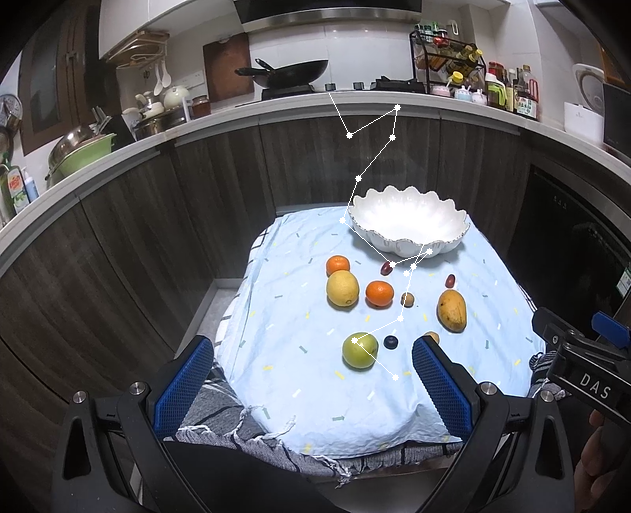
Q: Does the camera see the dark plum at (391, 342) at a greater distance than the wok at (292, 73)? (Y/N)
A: N
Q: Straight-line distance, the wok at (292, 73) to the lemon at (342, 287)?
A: From the wok at (292, 73) to the lemon at (342, 287) it is 33.3 inches.
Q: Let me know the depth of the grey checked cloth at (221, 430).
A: The camera is separated from the grey checked cloth at (221, 430) by 7.0 inches.
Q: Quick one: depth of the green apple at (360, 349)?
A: The green apple at (360, 349) sits 11.3 inches from the camera.
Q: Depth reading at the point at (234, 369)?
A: The depth at the point at (234, 369) is 12.4 inches.
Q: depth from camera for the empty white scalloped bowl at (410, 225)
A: Relative to the camera, the empty white scalloped bowl at (410, 225) sits at a depth of 22.6 inches.
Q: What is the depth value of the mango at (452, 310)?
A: The depth of the mango at (452, 310) is 12.8 inches.
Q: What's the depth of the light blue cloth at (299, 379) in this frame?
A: From the lens, the light blue cloth at (299, 379) is about 11.9 inches away.
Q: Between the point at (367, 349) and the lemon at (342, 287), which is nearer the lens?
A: Checking the lemon at (342, 287) against the point at (367, 349), the one with less depth is the point at (367, 349).
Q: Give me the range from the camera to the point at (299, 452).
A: The picture puts the point at (299, 452) at a depth of 9.0 inches.
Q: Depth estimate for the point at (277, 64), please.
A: The distance between the lens and the point at (277, 64) is 36.0 inches.
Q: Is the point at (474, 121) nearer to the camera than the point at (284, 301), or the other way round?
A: Of the point at (284, 301) and the point at (474, 121), nearest the camera position is the point at (284, 301).
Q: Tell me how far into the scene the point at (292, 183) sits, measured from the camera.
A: The point at (292, 183) is at a depth of 31.5 inches.
